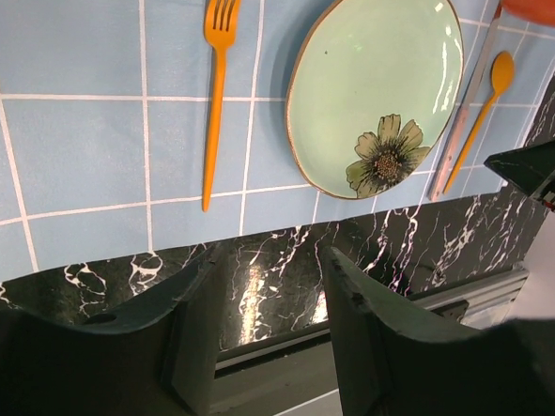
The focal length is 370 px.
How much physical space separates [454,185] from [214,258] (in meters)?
0.444

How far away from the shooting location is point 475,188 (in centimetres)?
51.2

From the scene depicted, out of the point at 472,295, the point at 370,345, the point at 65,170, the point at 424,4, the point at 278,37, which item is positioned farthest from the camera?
the point at 472,295

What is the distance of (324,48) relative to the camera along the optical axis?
0.940 feet

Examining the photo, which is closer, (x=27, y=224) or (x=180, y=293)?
(x=180, y=293)

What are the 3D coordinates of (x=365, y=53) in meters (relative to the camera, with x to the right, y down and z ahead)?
(0.076, -0.132, 0.311)

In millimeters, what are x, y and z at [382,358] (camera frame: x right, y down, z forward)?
(20, 28, 68)

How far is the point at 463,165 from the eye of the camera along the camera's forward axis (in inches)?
18.56

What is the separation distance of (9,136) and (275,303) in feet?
0.983

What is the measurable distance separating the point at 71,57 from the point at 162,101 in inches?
2.37

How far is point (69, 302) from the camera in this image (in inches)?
11.75

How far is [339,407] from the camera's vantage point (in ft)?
2.055

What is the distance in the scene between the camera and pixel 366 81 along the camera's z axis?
325 millimetres

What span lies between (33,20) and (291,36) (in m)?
0.169

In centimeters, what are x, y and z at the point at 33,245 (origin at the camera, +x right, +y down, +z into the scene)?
(-17.5, 2.7, 26.2)

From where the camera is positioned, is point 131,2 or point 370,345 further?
point 131,2

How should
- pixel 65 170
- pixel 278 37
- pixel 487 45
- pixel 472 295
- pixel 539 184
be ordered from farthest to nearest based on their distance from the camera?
pixel 472 295
pixel 487 45
pixel 539 184
pixel 278 37
pixel 65 170

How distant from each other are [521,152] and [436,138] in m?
0.088

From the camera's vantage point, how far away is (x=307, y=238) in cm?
39.6

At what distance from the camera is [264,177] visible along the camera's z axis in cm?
33.1

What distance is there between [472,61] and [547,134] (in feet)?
0.831

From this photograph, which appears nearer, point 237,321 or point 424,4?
point 424,4

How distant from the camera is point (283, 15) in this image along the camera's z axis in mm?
270
